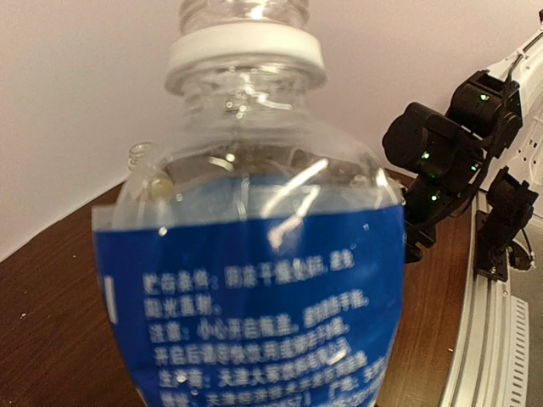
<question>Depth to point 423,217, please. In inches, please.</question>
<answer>about 12.1 in</answer>
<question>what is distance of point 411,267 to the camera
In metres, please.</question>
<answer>about 0.411 m</answer>
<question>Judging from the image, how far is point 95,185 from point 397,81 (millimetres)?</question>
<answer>about 734 mm</answer>
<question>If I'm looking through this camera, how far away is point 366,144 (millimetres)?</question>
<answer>about 721 mm</answer>
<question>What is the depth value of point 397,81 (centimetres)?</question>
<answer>about 58.8 cm</answer>
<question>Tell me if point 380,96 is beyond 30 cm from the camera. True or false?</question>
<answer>true</answer>
